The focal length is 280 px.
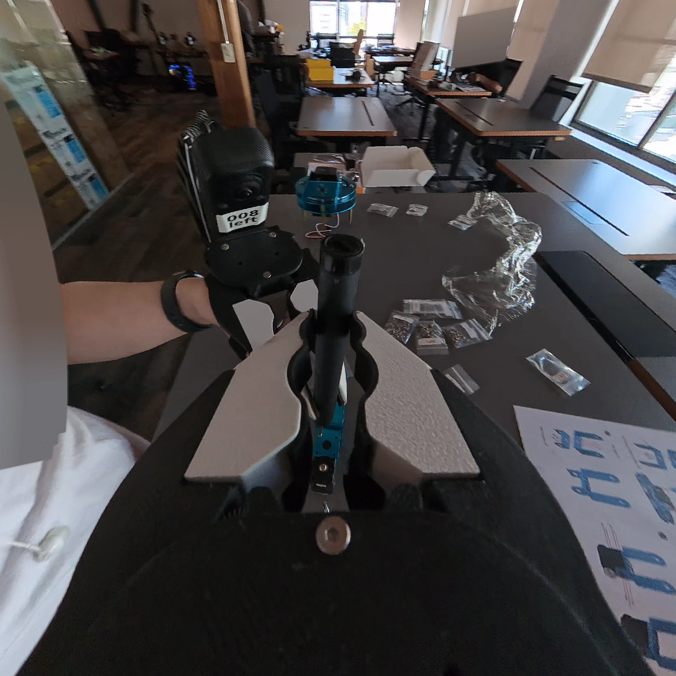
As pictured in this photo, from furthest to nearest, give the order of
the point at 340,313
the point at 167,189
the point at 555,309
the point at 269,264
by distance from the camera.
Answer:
1. the point at 167,189
2. the point at 555,309
3. the point at 269,264
4. the point at 340,313

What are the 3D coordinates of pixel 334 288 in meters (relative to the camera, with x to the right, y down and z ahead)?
(-0.001, -0.020, 0.113)

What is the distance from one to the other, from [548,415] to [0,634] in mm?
470

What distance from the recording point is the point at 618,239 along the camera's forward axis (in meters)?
1.324

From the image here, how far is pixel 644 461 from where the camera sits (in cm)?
29.0

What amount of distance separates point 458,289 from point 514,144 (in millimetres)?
2667

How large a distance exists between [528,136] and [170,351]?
3.102m

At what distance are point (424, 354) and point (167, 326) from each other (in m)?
0.322

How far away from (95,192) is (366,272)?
3741 millimetres

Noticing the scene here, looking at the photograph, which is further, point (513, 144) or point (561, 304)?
point (513, 144)

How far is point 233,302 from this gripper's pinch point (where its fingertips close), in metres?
0.098

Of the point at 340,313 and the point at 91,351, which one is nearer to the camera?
the point at 340,313

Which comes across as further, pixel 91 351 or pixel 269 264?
pixel 91 351

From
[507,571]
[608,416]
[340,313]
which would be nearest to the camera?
[507,571]

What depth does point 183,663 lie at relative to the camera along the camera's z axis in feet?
0.123

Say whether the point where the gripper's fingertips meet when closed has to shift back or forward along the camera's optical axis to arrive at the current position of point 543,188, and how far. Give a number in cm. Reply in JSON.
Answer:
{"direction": "forward", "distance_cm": 154.8}

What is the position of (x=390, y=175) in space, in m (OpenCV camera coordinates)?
(0.247, -0.769, 1.341)

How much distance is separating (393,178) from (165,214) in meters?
2.508

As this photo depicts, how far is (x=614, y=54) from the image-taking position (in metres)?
3.208

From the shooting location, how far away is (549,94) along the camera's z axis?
2526mm

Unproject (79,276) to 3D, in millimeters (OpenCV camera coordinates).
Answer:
(-1963, -463, 2150)

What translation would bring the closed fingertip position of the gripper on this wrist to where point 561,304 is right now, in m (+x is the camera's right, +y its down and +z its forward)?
(0.355, -0.041, 0.297)

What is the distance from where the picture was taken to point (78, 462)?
235mm

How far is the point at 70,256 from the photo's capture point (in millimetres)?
2329

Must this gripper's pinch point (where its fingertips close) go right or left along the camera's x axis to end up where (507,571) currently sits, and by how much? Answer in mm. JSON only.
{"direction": "right", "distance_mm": 29}

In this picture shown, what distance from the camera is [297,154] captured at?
1.918 meters

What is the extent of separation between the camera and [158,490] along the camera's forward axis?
6.1cm
